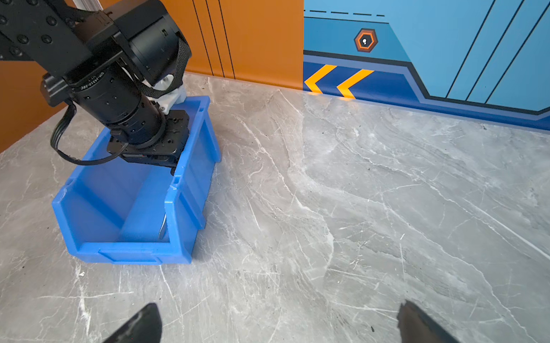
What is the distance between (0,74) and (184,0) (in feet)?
1.472

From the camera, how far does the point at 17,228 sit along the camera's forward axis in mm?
413

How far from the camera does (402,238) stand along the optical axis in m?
0.345

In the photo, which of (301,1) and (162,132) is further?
(301,1)

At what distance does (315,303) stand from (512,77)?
0.528m

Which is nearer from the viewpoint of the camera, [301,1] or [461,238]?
[461,238]

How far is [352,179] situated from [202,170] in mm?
257

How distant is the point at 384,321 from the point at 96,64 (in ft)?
1.321

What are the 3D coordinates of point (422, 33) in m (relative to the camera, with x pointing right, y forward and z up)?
(0.280, 0.454, 0.245)

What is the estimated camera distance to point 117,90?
247mm

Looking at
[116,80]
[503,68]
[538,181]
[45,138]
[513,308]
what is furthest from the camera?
[45,138]

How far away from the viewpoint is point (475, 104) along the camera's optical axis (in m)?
0.498

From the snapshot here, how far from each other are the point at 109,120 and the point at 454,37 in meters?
0.567

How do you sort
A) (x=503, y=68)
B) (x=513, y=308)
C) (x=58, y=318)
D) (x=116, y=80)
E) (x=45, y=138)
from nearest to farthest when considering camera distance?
(x=116, y=80)
(x=513, y=308)
(x=58, y=318)
(x=503, y=68)
(x=45, y=138)

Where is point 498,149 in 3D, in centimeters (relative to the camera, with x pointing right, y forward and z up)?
(41.1, 43.1, 3.7)

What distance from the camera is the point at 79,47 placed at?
7.99 inches

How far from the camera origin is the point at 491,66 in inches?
17.48

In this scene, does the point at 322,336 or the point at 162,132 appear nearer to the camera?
the point at 322,336

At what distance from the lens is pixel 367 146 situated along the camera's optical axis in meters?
0.466

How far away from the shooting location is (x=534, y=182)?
0.382 meters

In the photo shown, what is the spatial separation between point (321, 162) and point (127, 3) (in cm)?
34.1

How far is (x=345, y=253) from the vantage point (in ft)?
1.112

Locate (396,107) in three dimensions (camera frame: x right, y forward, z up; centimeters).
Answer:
(27.2, 53.1, 13.4)
